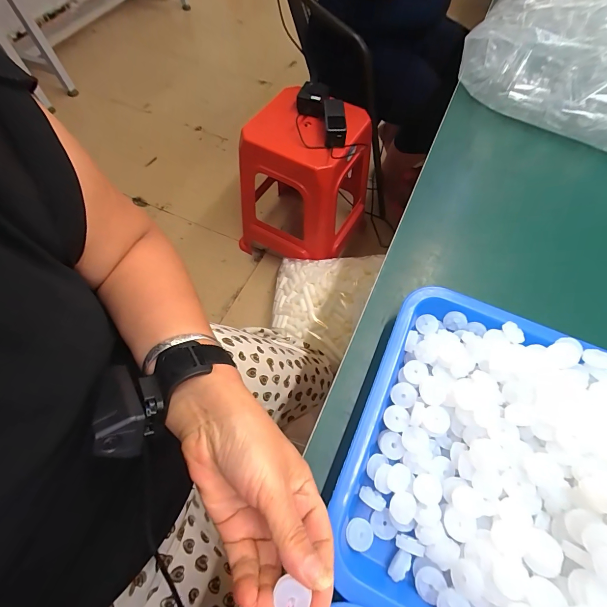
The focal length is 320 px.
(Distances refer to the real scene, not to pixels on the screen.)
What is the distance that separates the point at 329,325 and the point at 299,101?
66.1cm

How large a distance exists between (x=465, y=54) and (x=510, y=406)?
1.924 feet

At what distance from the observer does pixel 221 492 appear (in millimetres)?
215

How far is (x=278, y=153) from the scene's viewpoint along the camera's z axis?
0.871 meters

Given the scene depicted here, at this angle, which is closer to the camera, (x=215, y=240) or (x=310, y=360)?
(x=310, y=360)

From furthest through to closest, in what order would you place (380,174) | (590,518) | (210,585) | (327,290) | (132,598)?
(380,174) → (327,290) → (210,585) → (132,598) → (590,518)

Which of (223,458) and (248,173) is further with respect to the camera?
(248,173)

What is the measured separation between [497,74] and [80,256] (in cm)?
62.2

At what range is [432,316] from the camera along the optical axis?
32.2cm

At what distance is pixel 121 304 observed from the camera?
276 mm

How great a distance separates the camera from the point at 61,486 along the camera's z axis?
0.280m

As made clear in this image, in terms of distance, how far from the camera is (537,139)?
19.01 inches

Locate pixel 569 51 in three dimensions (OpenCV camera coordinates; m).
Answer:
(0.395, -0.373, 0.475)

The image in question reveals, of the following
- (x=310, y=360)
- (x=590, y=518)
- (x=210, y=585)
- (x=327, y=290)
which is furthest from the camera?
(x=327, y=290)

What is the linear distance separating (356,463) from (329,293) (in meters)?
0.711

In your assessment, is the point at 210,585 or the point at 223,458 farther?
the point at 210,585

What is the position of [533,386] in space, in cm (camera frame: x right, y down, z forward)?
(18.7, 6.7, 26.1)

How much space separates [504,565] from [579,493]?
0.251 feet

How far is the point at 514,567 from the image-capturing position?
0.685 ft

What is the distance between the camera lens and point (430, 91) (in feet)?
3.485

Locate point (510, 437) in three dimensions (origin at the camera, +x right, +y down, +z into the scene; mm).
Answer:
(161, 105, 249)

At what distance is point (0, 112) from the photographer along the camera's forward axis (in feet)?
0.578

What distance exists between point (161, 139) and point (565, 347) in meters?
2.088
